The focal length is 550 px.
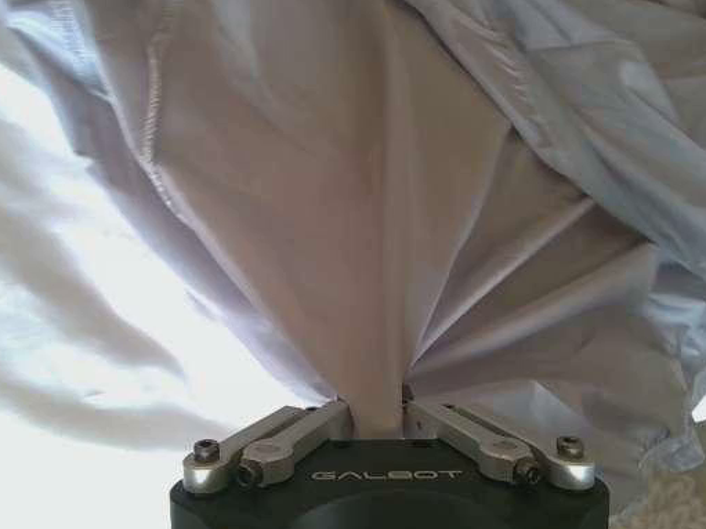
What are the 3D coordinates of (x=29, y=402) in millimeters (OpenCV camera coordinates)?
(-134, 57, 221)

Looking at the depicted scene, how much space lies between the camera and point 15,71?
0.847ft

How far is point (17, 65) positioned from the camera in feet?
0.85

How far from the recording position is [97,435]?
0.23 meters

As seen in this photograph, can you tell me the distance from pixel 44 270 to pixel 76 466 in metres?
0.09

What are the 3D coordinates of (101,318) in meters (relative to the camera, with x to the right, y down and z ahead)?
(-0.112, 0.024, 0.239)

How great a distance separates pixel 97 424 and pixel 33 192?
109 mm

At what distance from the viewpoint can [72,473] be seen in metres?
0.23

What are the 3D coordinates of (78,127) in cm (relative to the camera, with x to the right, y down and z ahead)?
(-14.3, -7.1, 27.8)

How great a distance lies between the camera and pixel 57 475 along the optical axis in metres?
0.22

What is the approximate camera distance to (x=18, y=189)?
9.51 inches

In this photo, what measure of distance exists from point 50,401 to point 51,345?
0.02 meters

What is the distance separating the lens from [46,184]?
248 millimetres

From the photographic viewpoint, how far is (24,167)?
247 mm

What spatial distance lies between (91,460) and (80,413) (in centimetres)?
2.1

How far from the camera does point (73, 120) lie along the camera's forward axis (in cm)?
27.9
